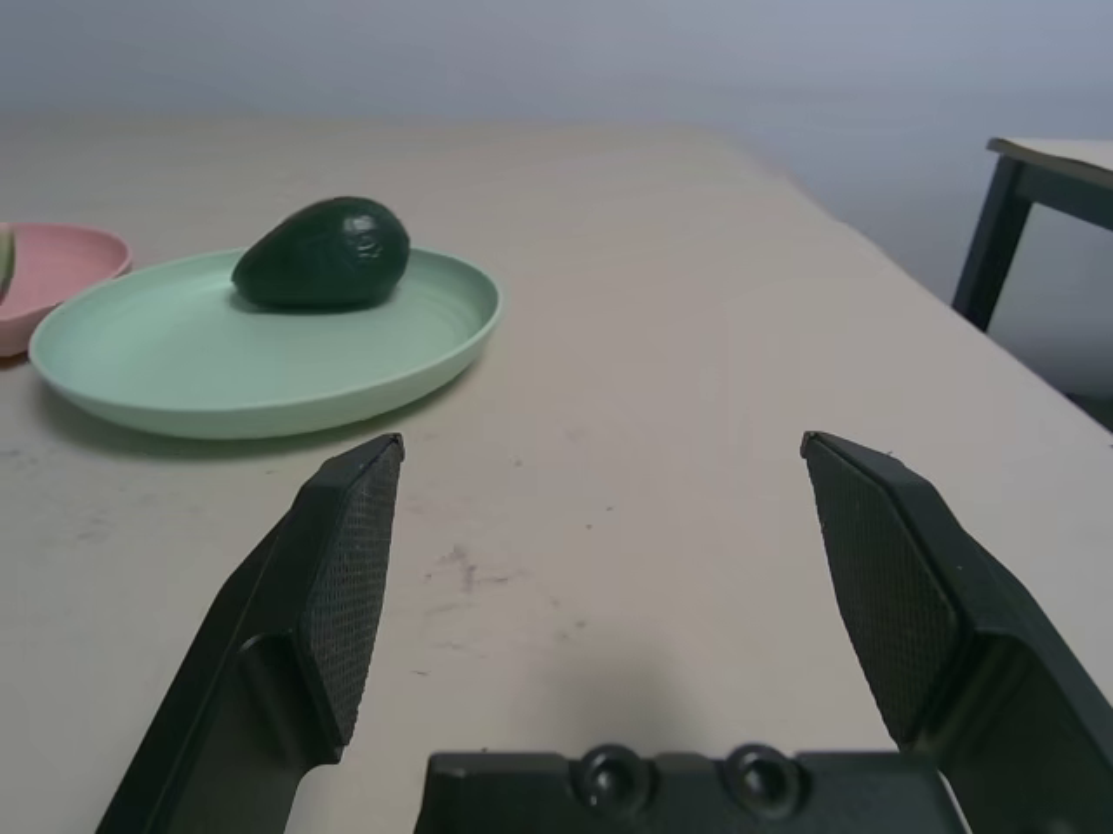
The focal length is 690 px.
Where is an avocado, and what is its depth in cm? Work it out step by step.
Location: (322, 252)
Edge pixels: (317, 202), (324, 311)
Size in the image = sqrt((324 - 317)^2 + (311 - 202)^2) = 109 px
Real size ≈ 5.4 cm
Distance from the camera = focal length * real size / size in the image = 690 * 5.4 / 109 = 34.2 cm
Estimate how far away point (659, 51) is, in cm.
88.6
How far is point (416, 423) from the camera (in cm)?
27.9
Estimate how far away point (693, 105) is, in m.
0.920
